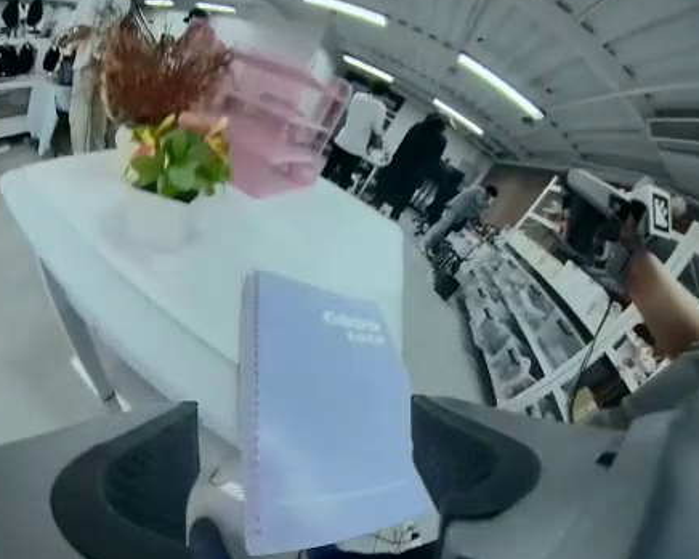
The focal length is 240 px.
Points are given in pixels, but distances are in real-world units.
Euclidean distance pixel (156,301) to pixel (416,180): 9.7 feet
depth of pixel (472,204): 12.1 feet
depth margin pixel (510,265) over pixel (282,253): 6.5 feet
